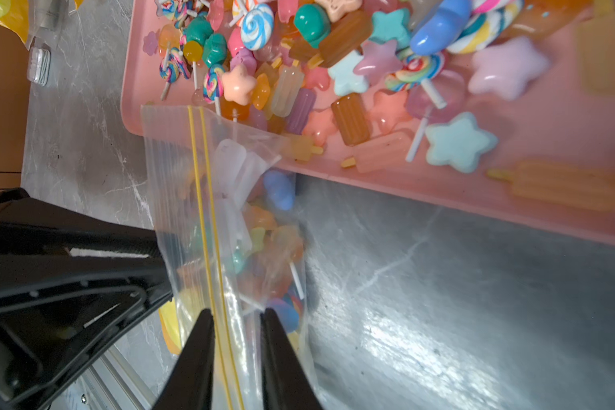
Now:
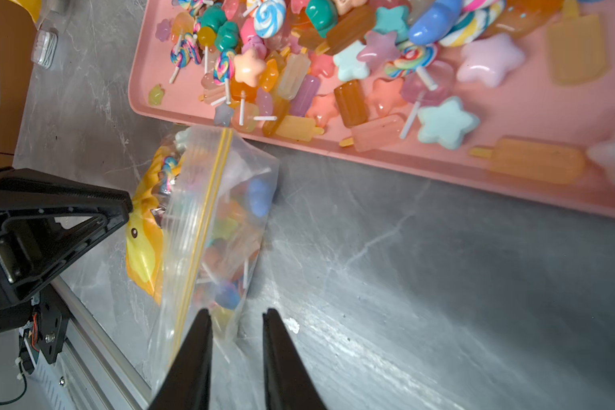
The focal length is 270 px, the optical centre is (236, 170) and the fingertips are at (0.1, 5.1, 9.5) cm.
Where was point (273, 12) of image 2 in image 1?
[260, 22]
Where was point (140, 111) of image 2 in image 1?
[133, 129]
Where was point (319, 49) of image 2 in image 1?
[312, 62]
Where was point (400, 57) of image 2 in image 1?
[403, 69]
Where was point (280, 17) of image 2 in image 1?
[267, 28]
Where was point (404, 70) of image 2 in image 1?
[407, 83]
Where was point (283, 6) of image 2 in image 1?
[270, 15]
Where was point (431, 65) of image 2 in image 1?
[438, 76]
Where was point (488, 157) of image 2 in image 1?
[509, 180]
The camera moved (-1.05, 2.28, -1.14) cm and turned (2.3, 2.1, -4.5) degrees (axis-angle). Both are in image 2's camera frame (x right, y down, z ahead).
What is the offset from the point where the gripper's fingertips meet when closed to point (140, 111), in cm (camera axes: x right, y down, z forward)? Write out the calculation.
Match in image 1: (133, 129)
Lens distortion: small
With the camera's turn undone = (133, 129) rotated by (-2.3, -2.1, 4.5) degrees = (125, 131)
Parallax in y = 131 - 111 = 20 px
Pixels from centre = 131 - 170 = -39 px
Depth = (focal length * move down - pixels from centre * move ahead) / parallax = (270 * 2.28 - (-39) * (-1.14)) / 20 = (615.6 - 44.46) / 20 = 571.14 / 20 = 28.6 cm
Right of the camera: about -10.2 cm
Down from the camera: about -5.8 cm
From the fingertips = (right, down, depth) - fingertips = (-10.2, -5.8, 28.6) - (0.1, 5.1, 9.5) = (-10.3, -10.9, 19.1) cm
Would closing now pinch that exact spot? no
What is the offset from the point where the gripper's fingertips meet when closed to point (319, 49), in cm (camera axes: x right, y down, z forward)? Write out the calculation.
Match in image 1: (312, 62)
Lens distortion: small
With the camera's turn undone = (312, 62) rotated by (-2.3, -2.1, 4.5) degrees = (308, 81)
Parallax in y = 81 - 49 = 32 px
Pixels from centre = 81 - 170 = -89 px
Depth = (focal length * move down - pixels from centre * move ahead) / parallax = (270 * 2.28 - (-89) * (-1.14)) / 32 = (615.6 - 101.46) / 32 = 514.14 / 32 = 16.1 cm
Right of the camera: about 5.0 cm
Down from the camera: about -6.7 cm
From the fingertips = (right, down, depth) - fingertips = (5.0, -6.7, 16.1) - (0.1, 5.1, 9.5) = (4.9, -11.8, 6.6) cm
Would closing now pinch that exact spot? no
